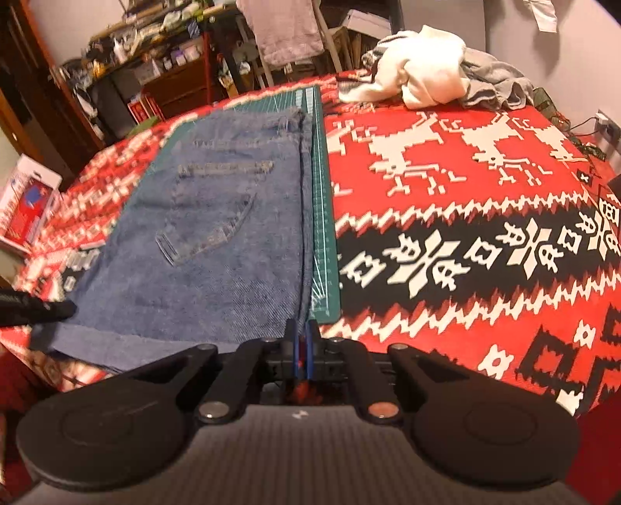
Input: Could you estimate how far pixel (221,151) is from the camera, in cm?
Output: Around 31.7 cm.
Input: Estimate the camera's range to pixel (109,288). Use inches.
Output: Around 10.0 in.
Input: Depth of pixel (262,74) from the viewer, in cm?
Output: Around 167.1 cm.
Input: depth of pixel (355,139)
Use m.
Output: Around 0.318 m.
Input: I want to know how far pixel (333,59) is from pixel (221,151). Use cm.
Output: Around 103.1 cm.
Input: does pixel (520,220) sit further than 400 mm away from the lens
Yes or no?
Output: No.
